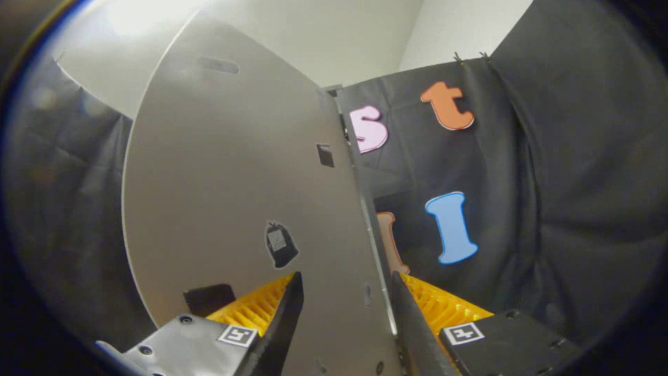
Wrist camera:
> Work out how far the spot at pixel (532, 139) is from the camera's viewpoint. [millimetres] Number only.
605
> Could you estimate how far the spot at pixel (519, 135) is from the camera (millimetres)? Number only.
649
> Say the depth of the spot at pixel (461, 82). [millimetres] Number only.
766
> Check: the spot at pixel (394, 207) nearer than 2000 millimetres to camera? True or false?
True
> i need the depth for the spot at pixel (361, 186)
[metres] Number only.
0.414
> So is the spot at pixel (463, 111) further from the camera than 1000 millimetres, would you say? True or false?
False
